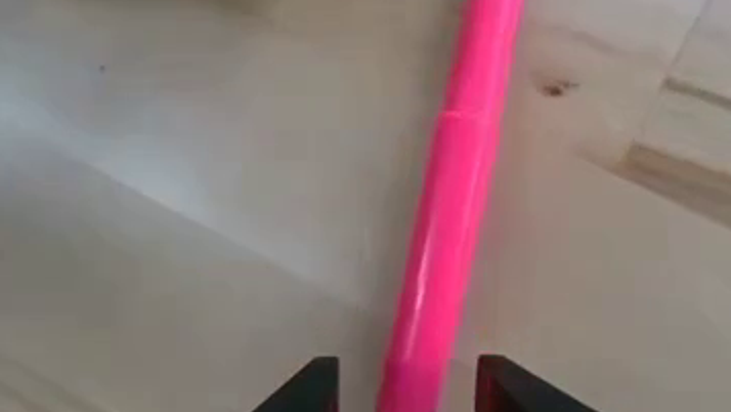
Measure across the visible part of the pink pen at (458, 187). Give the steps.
Real size ~ 1.2 cm
Edges: (424, 180), (488, 193)
Size in the image = sqrt((488 - 424)**2 + (193 - 180)**2) = 65 px
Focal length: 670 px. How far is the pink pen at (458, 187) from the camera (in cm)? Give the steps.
Distance = focal length * real size / size in the image = 670 * 1.2 / 65 = 12.4 cm
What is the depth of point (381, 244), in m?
0.13
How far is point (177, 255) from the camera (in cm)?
14.1
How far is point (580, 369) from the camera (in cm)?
12.5
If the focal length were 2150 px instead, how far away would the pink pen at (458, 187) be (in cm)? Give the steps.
Distance = focal length * real size / size in the image = 2150 * 1.2 / 65 = 39.7 cm
